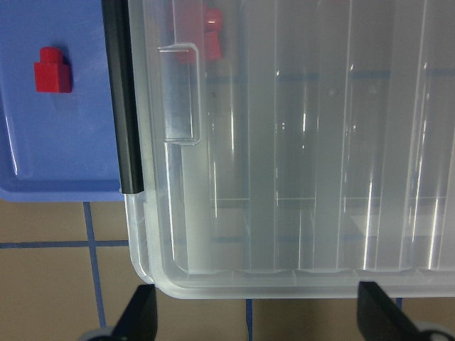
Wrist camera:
jaw alignment to the black strip seen at (122, 106):
Left 0.102 meters; up 0.098 meters
remaining stroke from fingertips to the black strip seen at (122, 106):
0.126 meters
